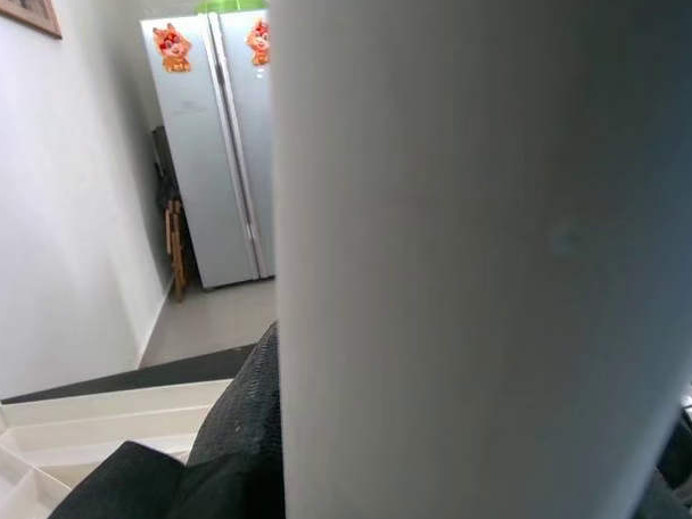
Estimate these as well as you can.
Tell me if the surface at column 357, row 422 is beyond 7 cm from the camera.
nope
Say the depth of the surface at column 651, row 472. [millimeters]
about 65 mm
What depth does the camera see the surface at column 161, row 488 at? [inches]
about 2.5 in
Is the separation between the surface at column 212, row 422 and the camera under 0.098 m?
yep
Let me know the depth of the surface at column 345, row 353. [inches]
about 2.2 in
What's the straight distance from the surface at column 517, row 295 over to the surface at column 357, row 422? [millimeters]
about 25 mm
